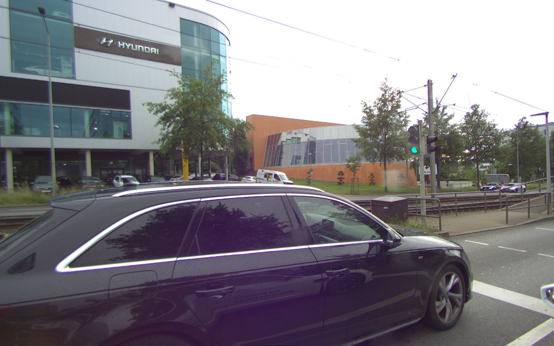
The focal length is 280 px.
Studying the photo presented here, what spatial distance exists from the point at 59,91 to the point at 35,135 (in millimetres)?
4613

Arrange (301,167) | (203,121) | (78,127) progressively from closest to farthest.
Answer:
(203,121) → (78,127) → (301,167)

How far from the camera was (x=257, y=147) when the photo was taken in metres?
63.6

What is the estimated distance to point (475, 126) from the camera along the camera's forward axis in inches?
1892

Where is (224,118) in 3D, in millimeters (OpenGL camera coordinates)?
(-4525, 4505, -23595)

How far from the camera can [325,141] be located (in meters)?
62.8

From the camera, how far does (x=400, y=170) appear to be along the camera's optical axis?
5485 cm

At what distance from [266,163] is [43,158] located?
40.3 m

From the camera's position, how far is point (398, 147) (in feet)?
116

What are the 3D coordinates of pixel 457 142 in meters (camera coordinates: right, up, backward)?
(25.40, 4.41, -40.47)

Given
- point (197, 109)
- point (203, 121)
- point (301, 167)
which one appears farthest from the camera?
point (301, 167)

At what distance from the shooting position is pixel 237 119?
84.4ft

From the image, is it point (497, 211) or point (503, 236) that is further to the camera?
point (497, 211)

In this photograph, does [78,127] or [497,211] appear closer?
[497,211]

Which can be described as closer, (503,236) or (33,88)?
(503,236)

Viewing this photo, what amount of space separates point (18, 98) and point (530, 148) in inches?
3196

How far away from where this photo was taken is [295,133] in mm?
57893

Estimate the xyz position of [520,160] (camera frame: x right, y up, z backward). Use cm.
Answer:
(5091, 296, -6004)

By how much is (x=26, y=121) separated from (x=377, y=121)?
119 ft

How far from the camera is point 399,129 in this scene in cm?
3599

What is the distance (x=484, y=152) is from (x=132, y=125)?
168 feet

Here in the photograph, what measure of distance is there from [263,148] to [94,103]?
3876 centimetres

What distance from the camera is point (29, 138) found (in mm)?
26426
